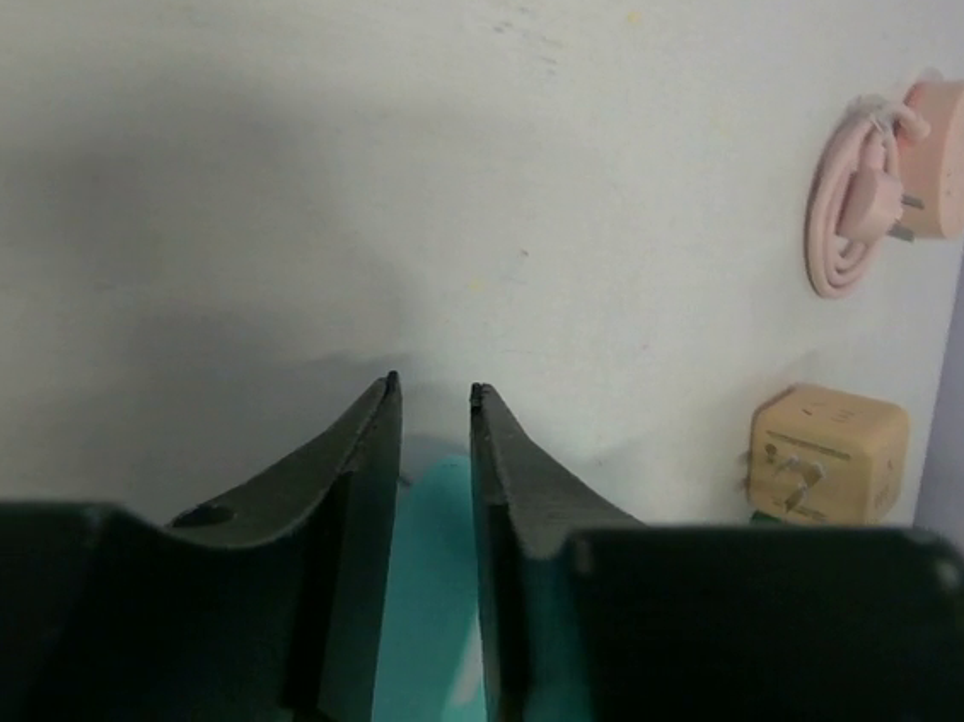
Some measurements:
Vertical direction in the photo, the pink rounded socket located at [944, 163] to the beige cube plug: down.
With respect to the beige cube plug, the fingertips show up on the left side of the frame.
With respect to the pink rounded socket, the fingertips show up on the left side of the frame.
